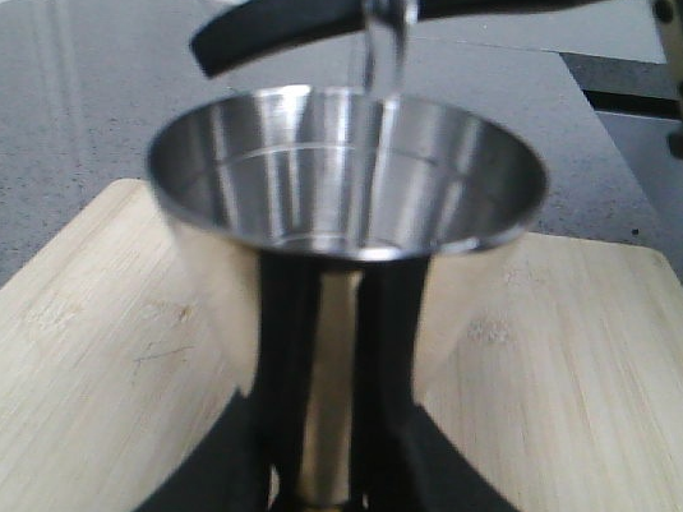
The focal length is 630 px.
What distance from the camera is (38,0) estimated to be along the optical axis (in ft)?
2.355

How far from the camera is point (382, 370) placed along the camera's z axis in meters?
0.072

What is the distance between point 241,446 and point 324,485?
1.4 centimetres

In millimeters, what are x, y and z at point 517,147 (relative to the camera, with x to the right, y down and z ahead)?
(23, -14, 82)

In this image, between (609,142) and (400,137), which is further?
(609,142)

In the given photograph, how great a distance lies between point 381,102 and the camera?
94 millimetres

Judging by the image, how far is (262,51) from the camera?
8.9 cm

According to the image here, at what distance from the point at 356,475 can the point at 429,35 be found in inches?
27.78

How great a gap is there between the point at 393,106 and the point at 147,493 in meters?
0.135

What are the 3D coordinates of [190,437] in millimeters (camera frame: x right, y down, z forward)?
(-46, 55, 192)

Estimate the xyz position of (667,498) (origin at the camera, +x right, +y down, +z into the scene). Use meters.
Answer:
(0.095, 0.071, 0.191)

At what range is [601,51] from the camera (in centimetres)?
71.7

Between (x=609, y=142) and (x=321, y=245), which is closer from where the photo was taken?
(x=321, y=245)

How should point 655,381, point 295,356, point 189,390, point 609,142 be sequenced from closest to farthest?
point 295,356 < point 189,390 < point 655,381 < point 609,142

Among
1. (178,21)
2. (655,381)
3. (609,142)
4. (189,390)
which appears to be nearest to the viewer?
(189,390)

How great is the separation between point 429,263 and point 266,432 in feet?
0.132

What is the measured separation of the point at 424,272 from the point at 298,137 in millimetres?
43

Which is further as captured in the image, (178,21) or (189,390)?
(178,21)

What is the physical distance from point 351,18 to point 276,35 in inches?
0.42

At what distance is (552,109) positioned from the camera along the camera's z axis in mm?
542

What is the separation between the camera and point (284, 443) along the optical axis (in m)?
0.086

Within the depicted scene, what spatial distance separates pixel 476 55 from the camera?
0.669 metres

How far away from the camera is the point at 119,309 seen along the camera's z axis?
0.784 ft
